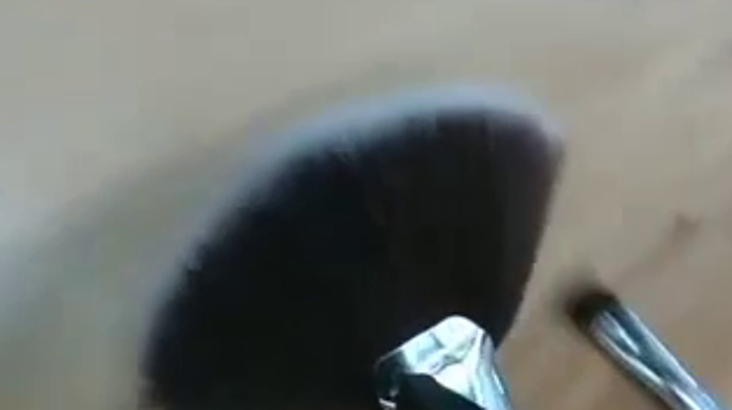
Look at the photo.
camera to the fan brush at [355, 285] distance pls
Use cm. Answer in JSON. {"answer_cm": 12.9}
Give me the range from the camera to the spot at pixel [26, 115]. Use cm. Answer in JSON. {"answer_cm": 11.3}
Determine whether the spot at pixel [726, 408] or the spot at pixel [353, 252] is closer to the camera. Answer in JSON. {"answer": "spot at pixel [353, 252]"}
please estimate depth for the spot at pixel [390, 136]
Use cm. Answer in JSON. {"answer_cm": 13.8}
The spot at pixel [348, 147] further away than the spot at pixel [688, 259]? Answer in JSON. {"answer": false}
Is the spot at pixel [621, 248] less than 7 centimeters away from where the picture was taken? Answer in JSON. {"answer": false}
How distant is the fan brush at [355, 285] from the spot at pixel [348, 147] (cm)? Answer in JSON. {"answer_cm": 2.4}
